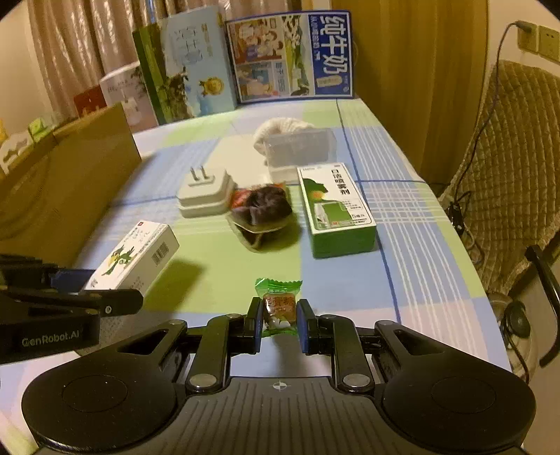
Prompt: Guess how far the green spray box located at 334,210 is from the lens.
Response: 22.7 cm

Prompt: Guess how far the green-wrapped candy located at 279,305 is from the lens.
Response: 13.5 cm

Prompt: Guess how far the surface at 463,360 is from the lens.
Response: 5.5 cm

